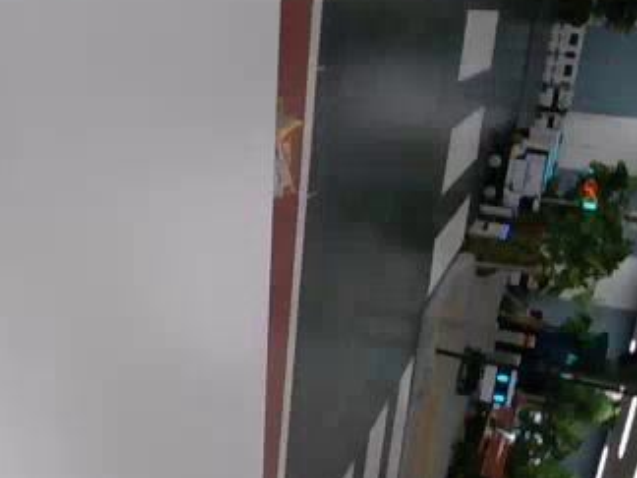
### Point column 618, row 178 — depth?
10324 millimetres.

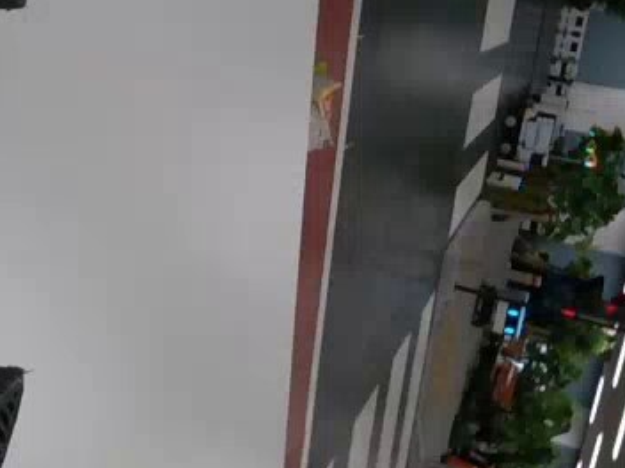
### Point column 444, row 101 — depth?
5426 millimetres.

